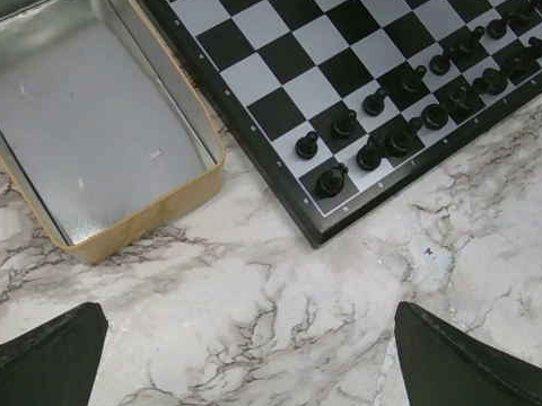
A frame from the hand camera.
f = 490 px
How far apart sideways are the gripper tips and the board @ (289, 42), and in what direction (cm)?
My estimate is 2.2 cm to the right.
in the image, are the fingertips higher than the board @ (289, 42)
Nope.
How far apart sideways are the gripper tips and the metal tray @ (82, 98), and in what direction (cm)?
My estimate is 12.5 cm to the left.
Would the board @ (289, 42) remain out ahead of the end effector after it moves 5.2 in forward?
Yep.
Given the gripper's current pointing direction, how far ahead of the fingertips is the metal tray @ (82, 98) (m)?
Approximately 0.225 m.
